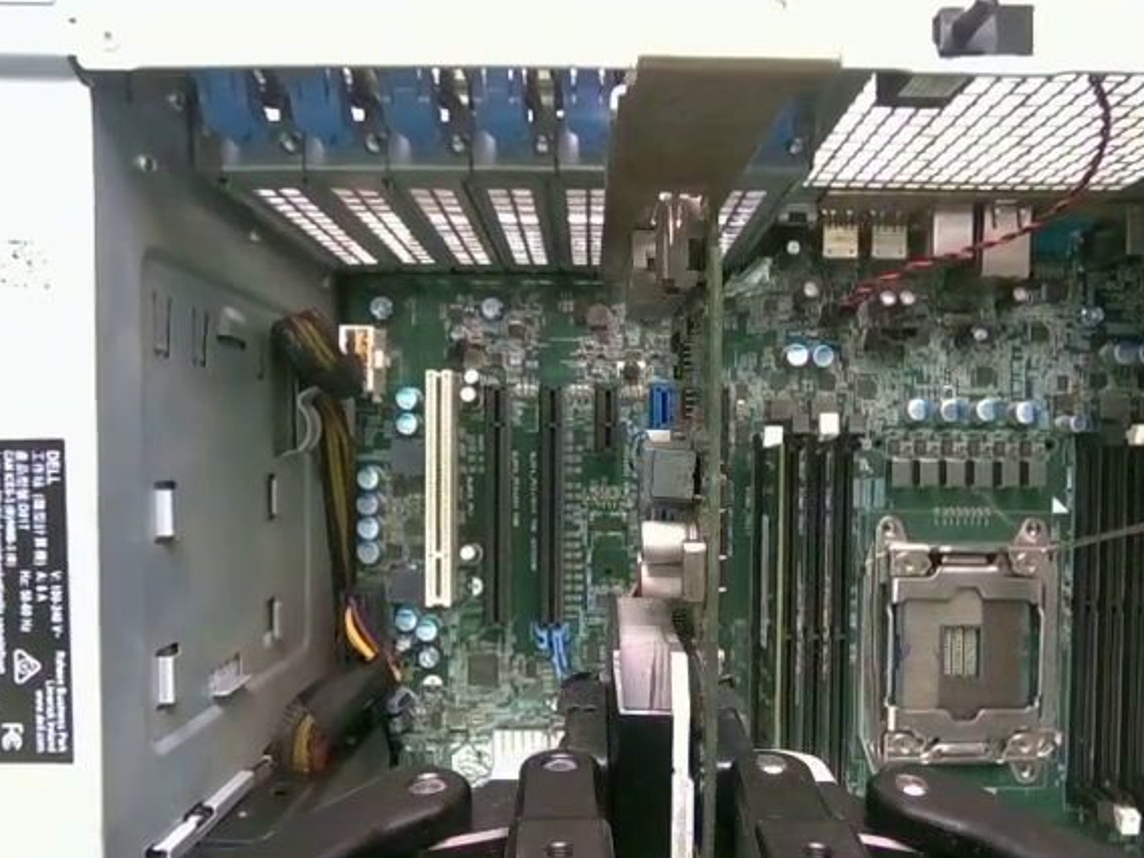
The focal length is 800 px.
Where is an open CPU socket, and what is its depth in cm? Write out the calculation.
Position in the image: (963, 649)
Opposite edges: (960, 763), (963, 543)
Size in pixels = √((963 − 960)² + (763 − 543)²) = 220 px
True size ≈ 8.4 cm
Depth = focal length × true size ÷ size in pixels = 800 × 8.4 ÷ 220 = 30.5 cm
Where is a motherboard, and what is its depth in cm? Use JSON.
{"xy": [565, 505], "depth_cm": 30.1}
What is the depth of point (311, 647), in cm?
27.4
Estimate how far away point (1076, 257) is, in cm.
30.0
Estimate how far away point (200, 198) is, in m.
0.195
